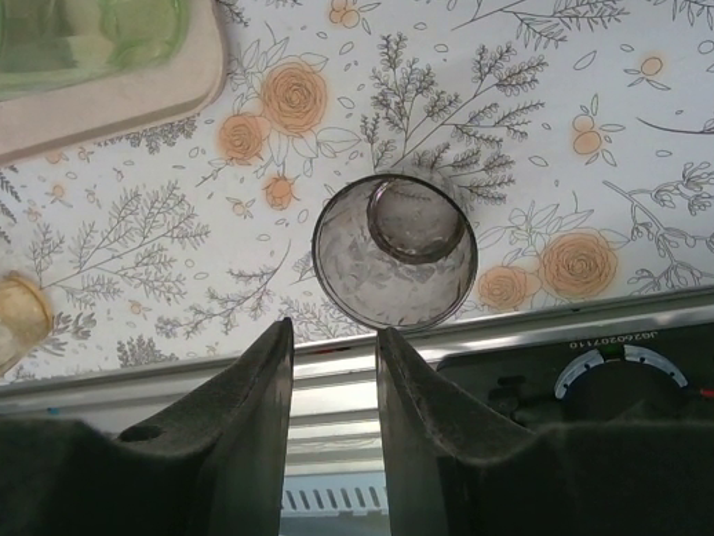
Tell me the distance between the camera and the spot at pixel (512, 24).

Around 264 millimeters.

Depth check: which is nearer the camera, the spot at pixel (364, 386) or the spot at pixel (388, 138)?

The closer one is the spot at pixel (388, 138).

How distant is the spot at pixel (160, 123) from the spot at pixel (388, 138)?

Looks like 133 millimeters.

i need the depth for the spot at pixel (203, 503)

Around 53 millimeters.

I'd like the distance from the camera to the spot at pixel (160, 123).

Somewhere near 311 millimeters.

